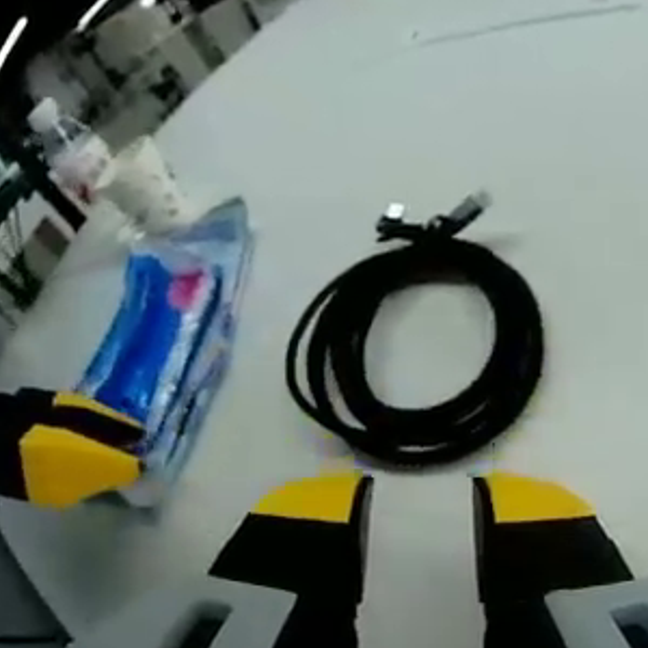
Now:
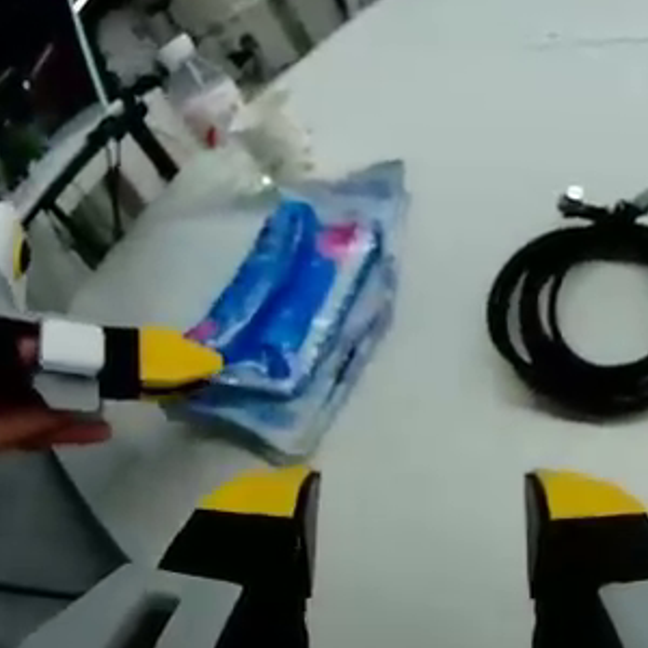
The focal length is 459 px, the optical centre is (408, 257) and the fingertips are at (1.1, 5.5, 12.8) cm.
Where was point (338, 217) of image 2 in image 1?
[185, 265]
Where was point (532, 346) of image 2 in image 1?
[347, 392]
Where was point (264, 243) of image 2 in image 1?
[125, 298]
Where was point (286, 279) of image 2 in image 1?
[136, 336]
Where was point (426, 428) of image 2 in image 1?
[254, 481]
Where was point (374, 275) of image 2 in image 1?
[213, 323]
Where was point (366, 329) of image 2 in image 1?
[203, 380]
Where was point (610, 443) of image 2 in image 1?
[431, 488]
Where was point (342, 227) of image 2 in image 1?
[189, 276]
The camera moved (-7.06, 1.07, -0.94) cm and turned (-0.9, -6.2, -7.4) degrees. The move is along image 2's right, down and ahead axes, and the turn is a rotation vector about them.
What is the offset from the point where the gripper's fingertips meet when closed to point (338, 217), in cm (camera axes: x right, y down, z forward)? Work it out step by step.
Match in image 1: (185, 265)
Lens distortion: too large to triangulate
Depth ≈ 32.4 cm
Right of the camera = (x − centre x) × depth / focal length = (338 − 408) × 32.4 / 459 = -4.9 cm
Down from the camera = (y − centre y) × depth / focal length = (217 − 257) × 32.4 / 459 = -2.8 cm
From the fingertips = (right, down, depth) − fingertips = (-4.9, -2.8, 32.4) − (1.1, 5.5, 12.8) = (-6.0, -8.3, 19.6) cm
Would the fingertips close on that exact spot? no
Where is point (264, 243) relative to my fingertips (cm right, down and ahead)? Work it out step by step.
Match in image 1: (125, 298)
Lens distortion: too large to triangulate
Depth ≈ 29.8 cm
Right of the camera ≈ -9.7 cm
Down from the camera ≈ -1.0 cm
From the fingertips = (right, down, depth) − fingertips = (-9.7, -1.0, 29.8) − (1.1, 5.5, 12.8) = (-10.8, -6.5, 17.0) cm
Would the fingertips close on that exact spot? no
